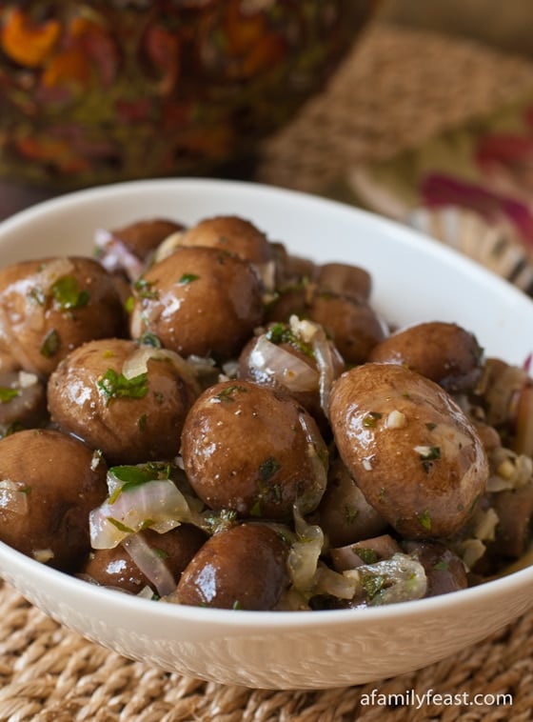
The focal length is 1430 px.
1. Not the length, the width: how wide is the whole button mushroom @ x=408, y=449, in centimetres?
2.4 cm
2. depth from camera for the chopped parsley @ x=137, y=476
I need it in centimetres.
28.3 cm
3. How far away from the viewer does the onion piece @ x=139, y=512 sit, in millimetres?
278 mm
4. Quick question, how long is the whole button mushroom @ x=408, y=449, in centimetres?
3.7 cm
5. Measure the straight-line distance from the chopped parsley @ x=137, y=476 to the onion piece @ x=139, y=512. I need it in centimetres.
0.8 cm
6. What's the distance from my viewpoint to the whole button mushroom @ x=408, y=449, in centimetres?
27.2 cm
